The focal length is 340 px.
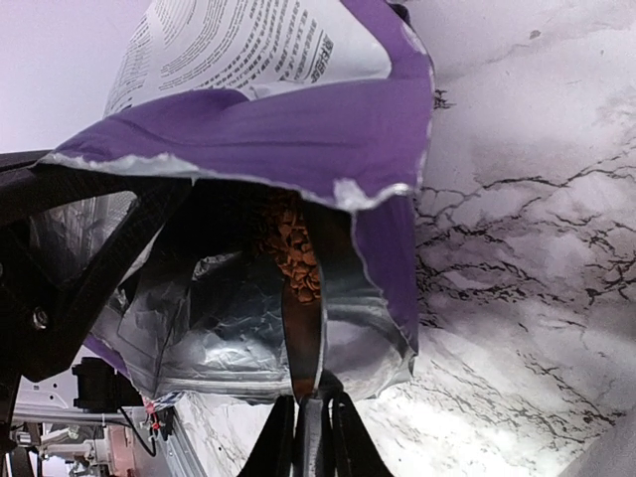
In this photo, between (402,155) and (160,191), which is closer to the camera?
(402,155)

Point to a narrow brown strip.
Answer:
[301,344]

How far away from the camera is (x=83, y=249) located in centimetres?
9.0

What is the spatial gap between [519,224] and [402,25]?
0.289 feet

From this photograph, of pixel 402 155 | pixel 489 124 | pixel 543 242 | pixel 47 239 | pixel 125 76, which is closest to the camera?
pixel 402 155

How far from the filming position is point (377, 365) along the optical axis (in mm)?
96

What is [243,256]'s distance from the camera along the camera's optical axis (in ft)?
0.524

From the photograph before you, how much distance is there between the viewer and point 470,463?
11.0cm

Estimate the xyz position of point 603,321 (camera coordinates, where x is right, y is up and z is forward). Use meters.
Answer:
(0.100, -0.029, 0.084)

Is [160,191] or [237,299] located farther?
[237,299]

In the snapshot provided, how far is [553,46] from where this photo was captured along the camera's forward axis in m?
0.106

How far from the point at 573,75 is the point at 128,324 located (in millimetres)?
228

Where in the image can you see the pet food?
(290,243)

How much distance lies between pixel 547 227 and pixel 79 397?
21.68 inches

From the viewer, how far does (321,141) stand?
6.0 centimetres

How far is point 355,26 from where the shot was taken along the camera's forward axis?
80mm

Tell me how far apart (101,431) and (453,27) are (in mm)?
1574

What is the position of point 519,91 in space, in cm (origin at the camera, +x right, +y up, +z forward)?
(9.0, 6.2, 11.9)

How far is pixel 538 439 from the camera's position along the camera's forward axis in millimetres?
92
